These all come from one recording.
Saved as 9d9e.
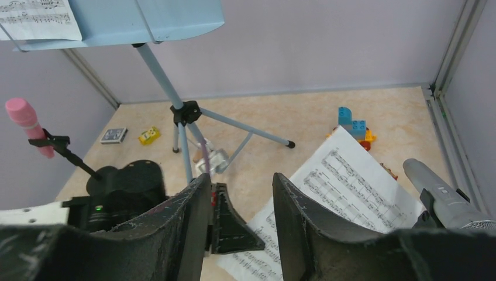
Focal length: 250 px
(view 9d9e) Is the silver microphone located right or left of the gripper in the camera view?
right
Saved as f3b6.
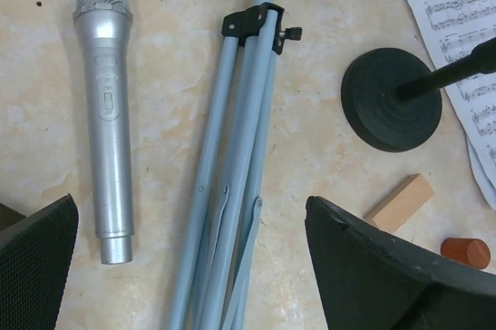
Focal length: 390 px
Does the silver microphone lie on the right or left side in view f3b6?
left
